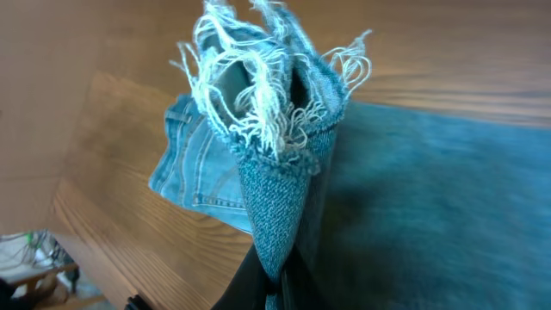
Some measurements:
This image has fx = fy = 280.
I wonder if pixel x=146, y=209 is further away from the camera than pixel x=516, y=126.
[A] Yes [B] No
A
How far away does pixel x=412, y=65 sit from the point where this was shot?
[A] 15.6 cm [B] 33.7 cm [C] 72.5 cm
B
What is the true 3D distance from pixel x=394, y=151 to pixel x=516, y=126?
[A] 6.1 cm [B] 22.6 cm [C] 11.7 cm
C
Range to pixel x=394, y=151?
[A] 213.6 cm [B] 33.3 cm [C] 61.8 cm [D] 115.0 cm
B
Depth to pixel x=374, y=226, please.
[A] 33.2 cm [B] 19.7 cm
A
how much behind pixel x=420, y=93 is pixel x=193, y=282
[A] 33.5 cm [B] 12.8 cm [C] 20.7 cm
B
Let me check the distance from pixel x=412, y=65 to pixel x=374, y=226.
[A] 10.6 cm [B] 20.1 cm [C] 5.6 cm [D] 38.1 cm
B
